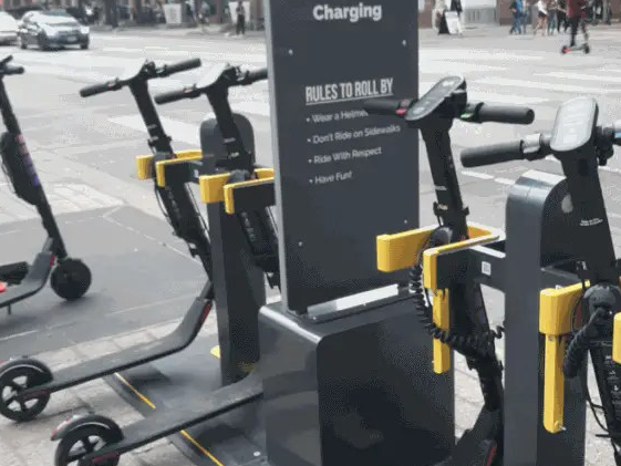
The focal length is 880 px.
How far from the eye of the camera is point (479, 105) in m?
2.54

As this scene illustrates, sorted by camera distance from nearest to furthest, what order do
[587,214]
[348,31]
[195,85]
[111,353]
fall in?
[587,214], [348,31], [195,85], [111,353]

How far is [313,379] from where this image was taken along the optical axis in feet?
10.6

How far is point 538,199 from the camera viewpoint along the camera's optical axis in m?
2.33

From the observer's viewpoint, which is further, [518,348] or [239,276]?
[239,276]

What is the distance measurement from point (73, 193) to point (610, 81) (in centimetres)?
1090

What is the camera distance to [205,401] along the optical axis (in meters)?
4.07

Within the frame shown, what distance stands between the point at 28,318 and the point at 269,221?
2.61 meters

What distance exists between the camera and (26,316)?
5931 millimetres

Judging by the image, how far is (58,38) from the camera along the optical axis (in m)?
33.9

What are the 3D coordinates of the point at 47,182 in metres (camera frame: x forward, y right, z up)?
(10.34, -3.08, 0.60)

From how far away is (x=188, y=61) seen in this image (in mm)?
4525

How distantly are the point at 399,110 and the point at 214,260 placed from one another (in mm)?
1768

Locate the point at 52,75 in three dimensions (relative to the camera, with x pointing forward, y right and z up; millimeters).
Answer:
(23678, -6908, 4213)

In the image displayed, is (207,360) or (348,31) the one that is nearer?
(348,31)

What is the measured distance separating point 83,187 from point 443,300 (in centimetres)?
794

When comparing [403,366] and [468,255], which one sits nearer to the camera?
[468,255]

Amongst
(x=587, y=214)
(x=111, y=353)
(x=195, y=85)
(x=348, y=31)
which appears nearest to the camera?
(x=587, y=214)

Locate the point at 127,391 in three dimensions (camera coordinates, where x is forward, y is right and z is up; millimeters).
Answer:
(4636, -958, -831)

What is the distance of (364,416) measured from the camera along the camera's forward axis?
3375mm

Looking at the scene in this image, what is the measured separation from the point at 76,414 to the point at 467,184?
5921mm

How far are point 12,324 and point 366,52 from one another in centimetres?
352

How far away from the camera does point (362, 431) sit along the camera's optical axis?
3373mm
